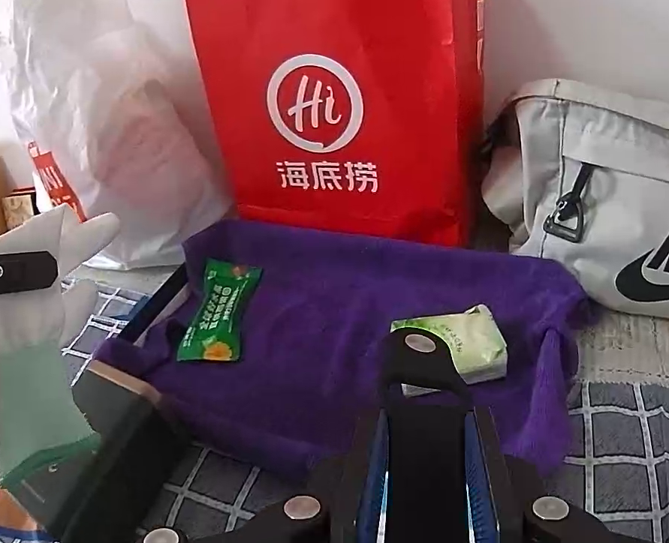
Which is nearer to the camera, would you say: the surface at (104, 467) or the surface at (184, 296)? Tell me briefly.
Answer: The nearer one is the surface at (104, 467).
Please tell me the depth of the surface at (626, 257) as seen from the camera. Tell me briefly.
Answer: Estimated at 0.297 meters.
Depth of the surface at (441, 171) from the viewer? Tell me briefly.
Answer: The surface at (441, 171) sits about 0.350 meters away.
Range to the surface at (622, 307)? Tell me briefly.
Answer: The camera is 0.322 meters from the surface at (622, 307).
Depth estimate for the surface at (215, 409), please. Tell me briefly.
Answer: The surface at (215, 409) sits about 0.321 meters away.
